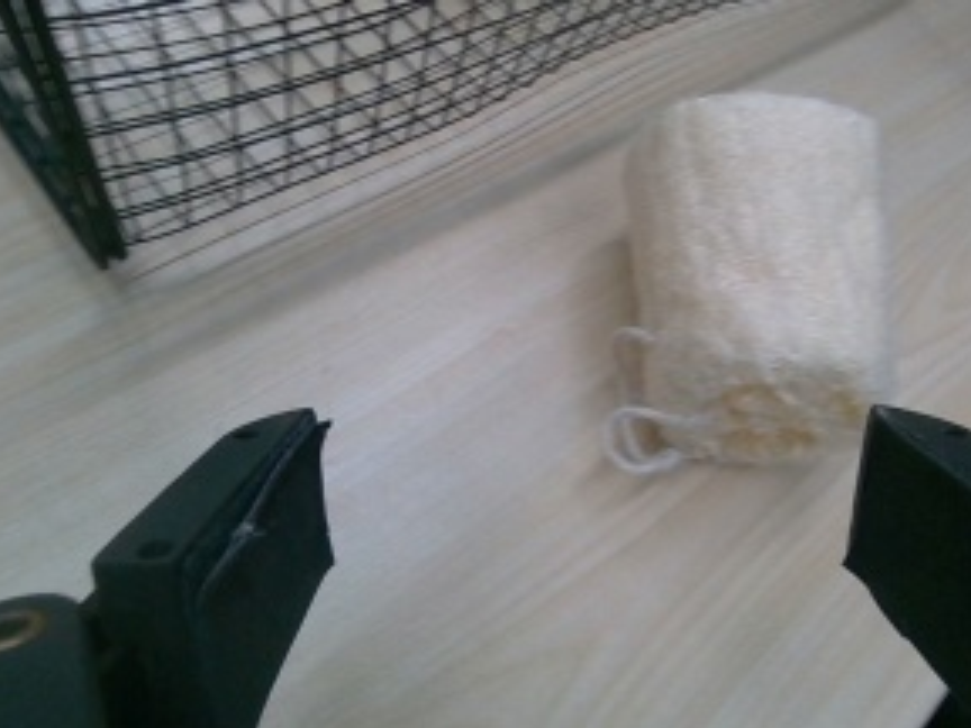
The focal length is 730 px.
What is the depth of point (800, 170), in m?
0.166
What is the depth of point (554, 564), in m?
0.177
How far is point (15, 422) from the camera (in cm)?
15.8
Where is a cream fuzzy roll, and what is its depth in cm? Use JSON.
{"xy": [753, 355], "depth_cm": 15.2}
